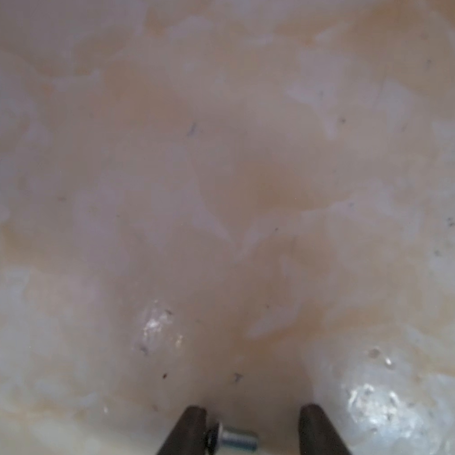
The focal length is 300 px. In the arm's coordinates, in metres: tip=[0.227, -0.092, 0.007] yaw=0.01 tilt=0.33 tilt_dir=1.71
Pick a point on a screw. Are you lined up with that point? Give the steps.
Screw: pixel (224, 437)
Where the gripper would land: (249, 416)
Error right in the picture ≈ -0.008 m
Error up in the picture ≈ -0.007 m
Picture right, in the arm's axes = (cos(yaw), sin(yaw)) = (cos(0.01), sin(0.01)) = (1.000, 0.010)
Picture up, in the arm's axes = (-sin(yaw), cos(yaw)) = (-0.010, 1.000)
Move = error right × picture right + error up × picture up = -0.008 × (1.000, 0.010) + (-0.007) × (-0.010, 1.000) = (-0.008, -0.007) m
Goal = tip + move = (0.227, -0.092) + (-0.008, -0.007) = (0.219, -0.099) m
Distance to move = √((-0.008)² + (-0.007)²) = 0.011 m
Lined up (within 0.02 m)? 0.011 < 0.02, so yes
